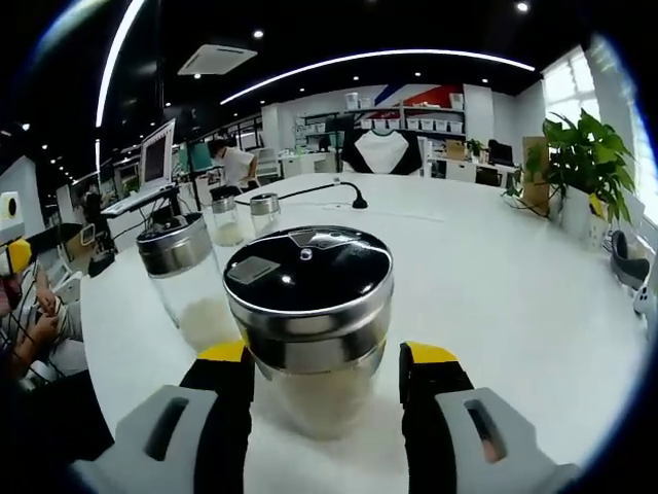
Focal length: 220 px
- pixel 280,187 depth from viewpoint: 86.5 cm
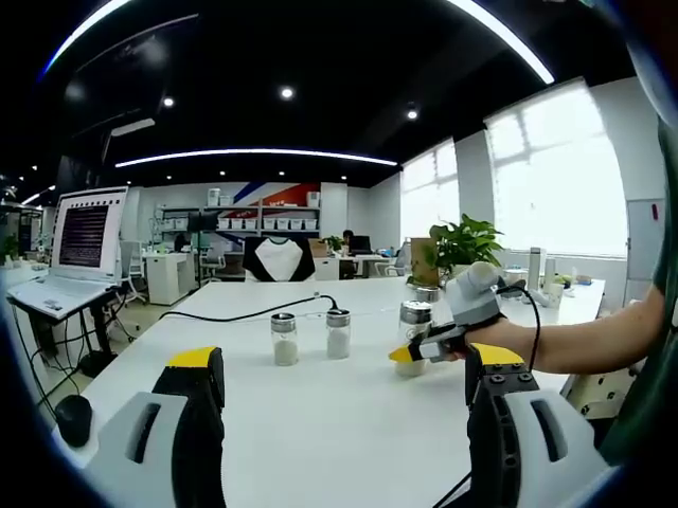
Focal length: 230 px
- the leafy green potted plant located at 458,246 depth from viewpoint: 91.7 cm
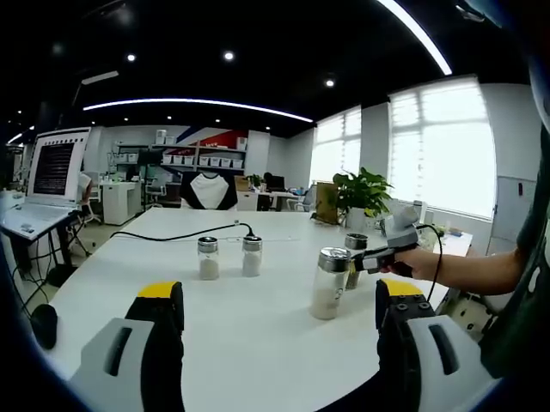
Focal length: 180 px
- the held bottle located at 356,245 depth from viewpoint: 36.1 cm
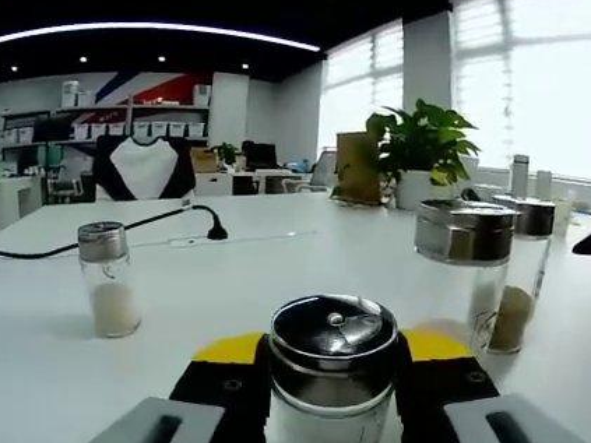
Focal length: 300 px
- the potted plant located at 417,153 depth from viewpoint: 82.6 cm
